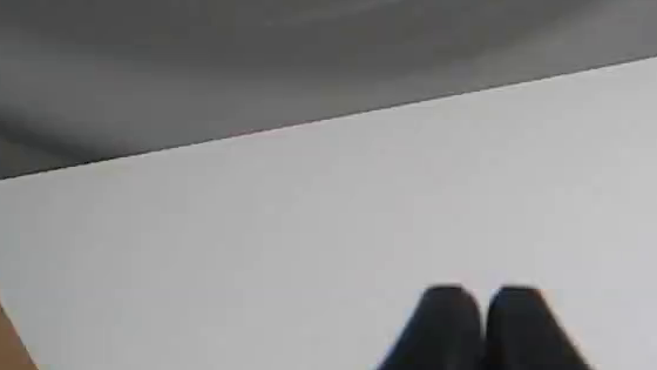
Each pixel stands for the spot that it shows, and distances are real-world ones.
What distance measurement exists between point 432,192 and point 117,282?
166mm

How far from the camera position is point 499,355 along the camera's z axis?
0.322ft

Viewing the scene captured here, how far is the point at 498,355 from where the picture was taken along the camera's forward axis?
0.098 metres

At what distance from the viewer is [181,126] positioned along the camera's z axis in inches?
27.70

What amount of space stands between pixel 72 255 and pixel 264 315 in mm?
151

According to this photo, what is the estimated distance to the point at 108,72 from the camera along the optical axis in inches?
26.84

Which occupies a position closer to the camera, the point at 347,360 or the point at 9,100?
the point at 347,360

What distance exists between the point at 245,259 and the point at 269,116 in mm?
166

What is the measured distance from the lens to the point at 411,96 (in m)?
0.688

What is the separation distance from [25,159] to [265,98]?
0.518ft

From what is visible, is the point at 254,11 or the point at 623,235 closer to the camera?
the point at 623,235

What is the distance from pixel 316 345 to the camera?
476 mm

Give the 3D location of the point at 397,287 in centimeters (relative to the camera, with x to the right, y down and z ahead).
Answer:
(3.2, 4.7, 49.5)

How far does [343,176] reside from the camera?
1.965ft

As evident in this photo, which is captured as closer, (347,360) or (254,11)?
(347,360)

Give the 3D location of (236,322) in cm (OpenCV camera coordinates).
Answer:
(-4.1, 6.2, 50.8)

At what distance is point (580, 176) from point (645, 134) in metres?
0.049

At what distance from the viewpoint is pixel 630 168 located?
52.3cm

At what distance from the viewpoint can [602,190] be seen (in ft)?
1.687

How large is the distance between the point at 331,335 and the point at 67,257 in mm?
194

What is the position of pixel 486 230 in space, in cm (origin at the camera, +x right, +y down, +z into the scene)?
(7.6, 2.2, 51.3)
